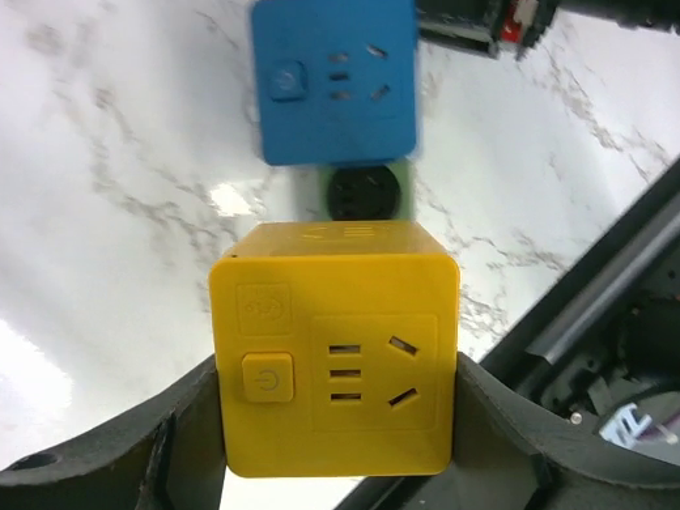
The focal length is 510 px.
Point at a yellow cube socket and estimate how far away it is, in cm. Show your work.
Location: (335, 313)
Endpoints: (215, 350), (455, 347)
Apparent size = sqrt((455 - 215)**2 + (350 - 347)**2) = 240 px
Physical size ~ 5.6 cm
Distance = focal length * physical size / apparent size = 510 * 5.6 / 240 = 11.9 cm
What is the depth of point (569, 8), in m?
0.223
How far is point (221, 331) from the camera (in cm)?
11.8
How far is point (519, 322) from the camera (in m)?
0.358
